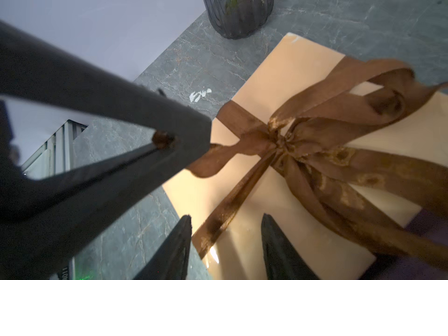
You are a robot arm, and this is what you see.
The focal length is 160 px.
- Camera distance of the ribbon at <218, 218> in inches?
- About 4.1 inches.
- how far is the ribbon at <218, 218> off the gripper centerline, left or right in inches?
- Left: 0.2 inches.
